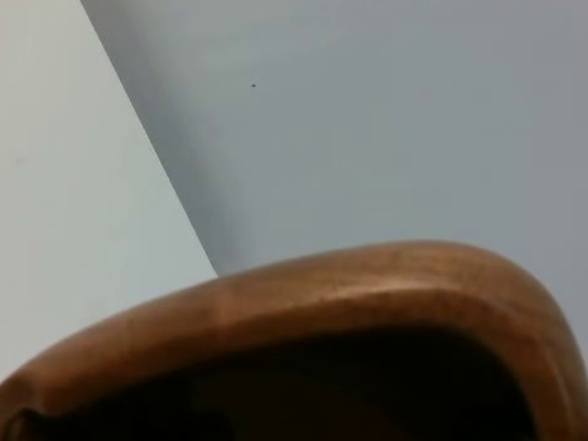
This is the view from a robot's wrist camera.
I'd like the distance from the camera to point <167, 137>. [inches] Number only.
22
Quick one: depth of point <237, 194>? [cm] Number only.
58
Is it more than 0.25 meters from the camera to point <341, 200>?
yes
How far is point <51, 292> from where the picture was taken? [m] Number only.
0.44
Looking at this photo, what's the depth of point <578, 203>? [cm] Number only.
52
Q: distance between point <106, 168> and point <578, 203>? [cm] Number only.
31
